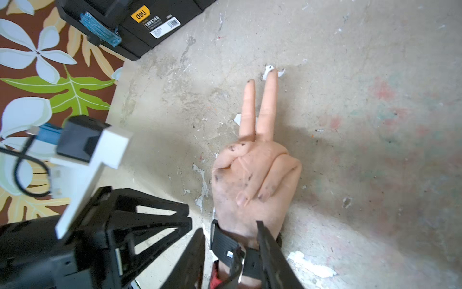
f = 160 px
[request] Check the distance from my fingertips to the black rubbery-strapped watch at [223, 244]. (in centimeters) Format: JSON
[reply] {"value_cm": 6.7}
